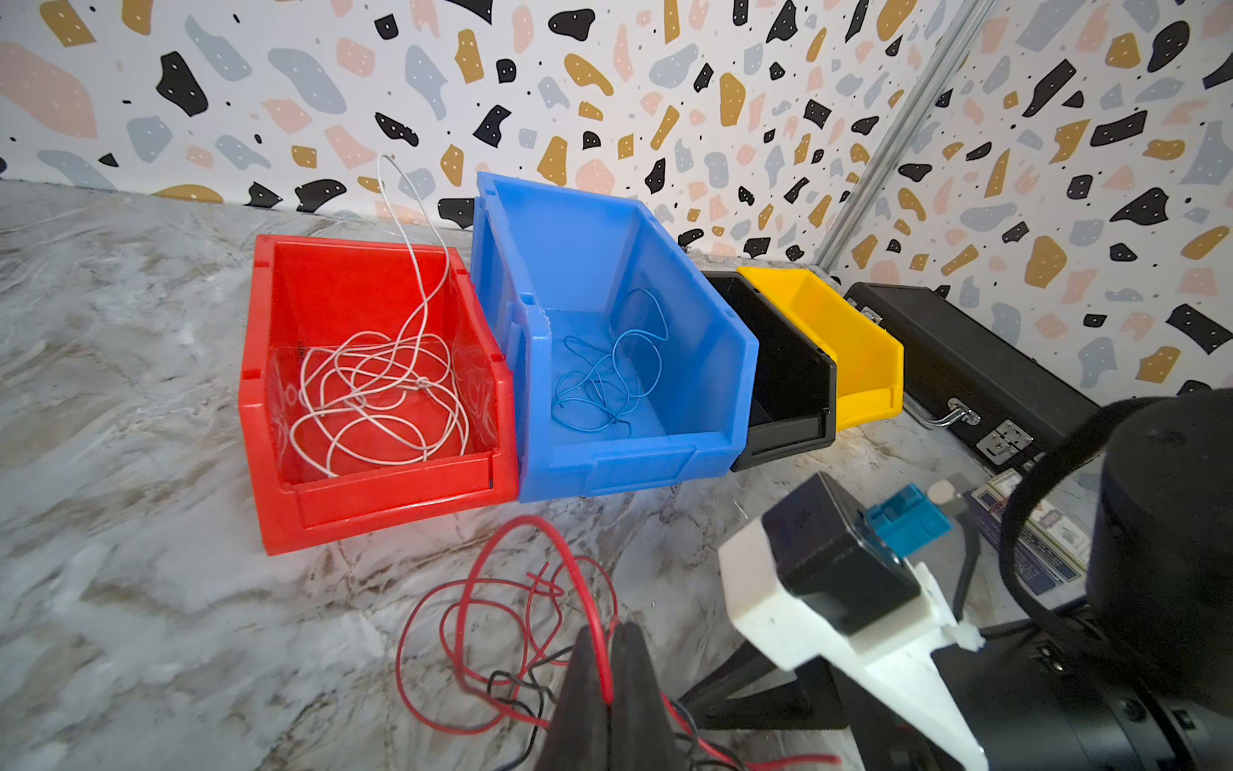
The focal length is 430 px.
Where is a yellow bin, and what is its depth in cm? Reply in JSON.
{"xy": [867, 354], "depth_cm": 44.9}
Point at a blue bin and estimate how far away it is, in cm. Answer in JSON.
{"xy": [567, 250], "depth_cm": 39.3}
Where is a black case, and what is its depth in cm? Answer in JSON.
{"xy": [961, 362], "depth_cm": 48.9}
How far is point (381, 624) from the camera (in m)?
0.209
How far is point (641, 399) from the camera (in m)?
0.381
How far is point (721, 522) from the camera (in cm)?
31.4
